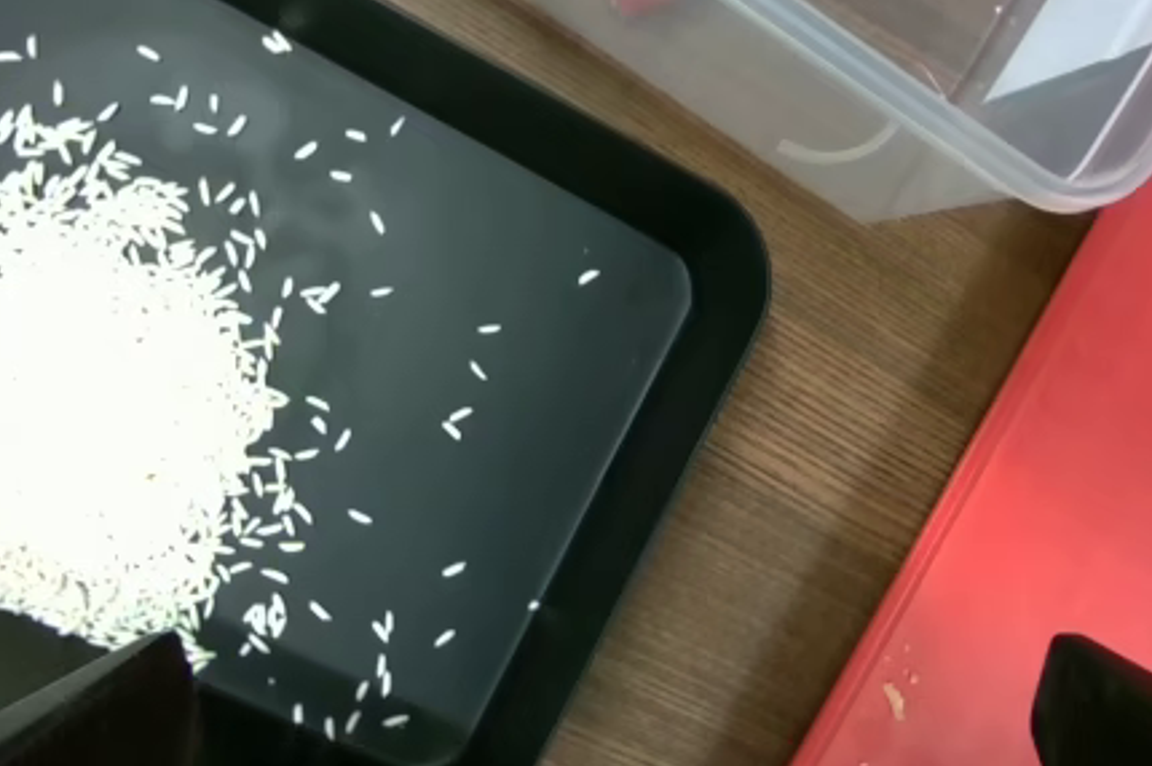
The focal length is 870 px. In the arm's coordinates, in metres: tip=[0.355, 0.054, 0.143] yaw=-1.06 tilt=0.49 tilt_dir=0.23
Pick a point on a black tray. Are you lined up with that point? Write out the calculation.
Black tray: pixel (547, 199)
Spot straight below the gripper: (539, 495)
Gap right in the image ≈ 0.002 m
Gap up in the image ≈ 0.083 m
Image right, in the arm's axes = (cos(yaw), sin(yaw)) = (cos(-1.06), sin(-1.06)) = (0.489, -0.872)
Image up, in the arm's axes = (-sin(yaw), cos(yaw)) = (0.872, 0.489)
Move = gap right × image right + gap up × image up = 0.002 × (0.489, -0.872) + 0.083 × (0.872, 0.489) = (0.073, 0.039) m
Goal = tip + move = (0.355, 0.054) + (0.073, 0.039) = (0.428, 0.093) m
Length of the move = √(0.073² + 0.039²) = 0.083 m
Lined up (within 0.02 m)? 0.083 ≥ 0.02, so no
